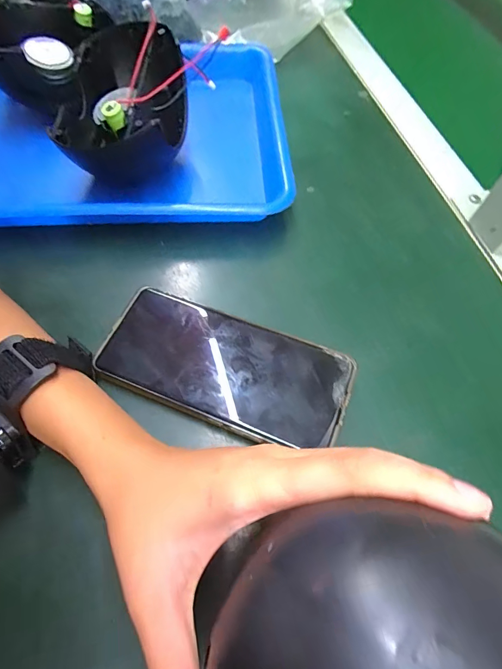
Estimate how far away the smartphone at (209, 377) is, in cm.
24.3
